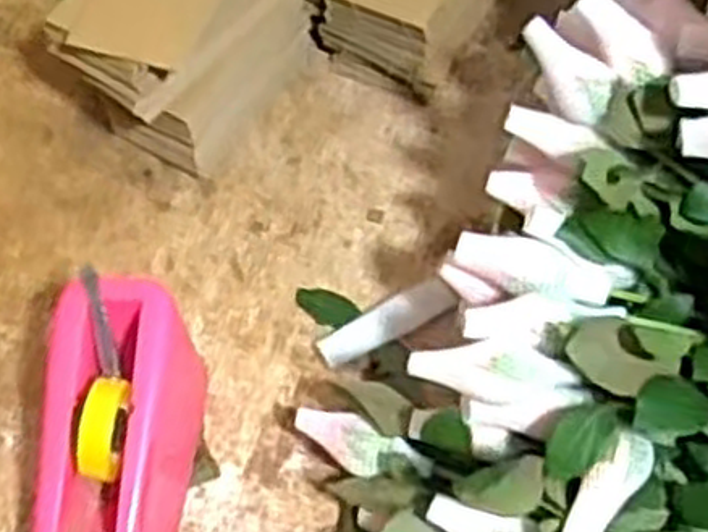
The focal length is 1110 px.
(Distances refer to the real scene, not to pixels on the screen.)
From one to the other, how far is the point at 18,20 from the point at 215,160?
22.2 centimetres

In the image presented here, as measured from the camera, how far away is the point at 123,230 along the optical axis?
75.7cm

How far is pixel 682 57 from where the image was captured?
58.0 centimetres

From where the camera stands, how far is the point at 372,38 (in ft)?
2.541

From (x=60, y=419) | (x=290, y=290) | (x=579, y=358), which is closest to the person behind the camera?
(x=579, y=358)

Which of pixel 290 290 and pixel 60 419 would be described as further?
pixel 290 290

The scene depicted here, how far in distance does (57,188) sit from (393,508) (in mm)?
338

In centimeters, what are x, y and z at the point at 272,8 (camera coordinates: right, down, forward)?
(-5.6, -17.7, 75.3)

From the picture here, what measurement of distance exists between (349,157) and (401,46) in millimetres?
86

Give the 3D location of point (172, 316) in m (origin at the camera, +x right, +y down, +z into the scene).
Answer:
(-0.101, 0.028, 0.614)

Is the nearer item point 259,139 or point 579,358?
point 579,358

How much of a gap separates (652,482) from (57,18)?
0.445 m

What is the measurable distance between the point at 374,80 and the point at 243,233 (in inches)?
6.40

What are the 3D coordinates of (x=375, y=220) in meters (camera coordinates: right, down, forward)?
(0.015, -0.031, 0.764)

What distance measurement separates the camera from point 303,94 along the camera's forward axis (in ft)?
2.702

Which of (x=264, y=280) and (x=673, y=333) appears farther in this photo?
(x=264, y=280)

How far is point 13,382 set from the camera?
27.48 inches

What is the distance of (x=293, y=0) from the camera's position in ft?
2.540

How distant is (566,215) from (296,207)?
0.235m

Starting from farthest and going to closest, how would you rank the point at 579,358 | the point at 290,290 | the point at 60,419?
the point at 290,290, the point at 60,419, the point at 579,358

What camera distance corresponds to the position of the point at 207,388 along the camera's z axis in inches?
27.34

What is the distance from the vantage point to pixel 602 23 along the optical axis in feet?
1.947

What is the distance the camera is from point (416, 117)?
81.6cm
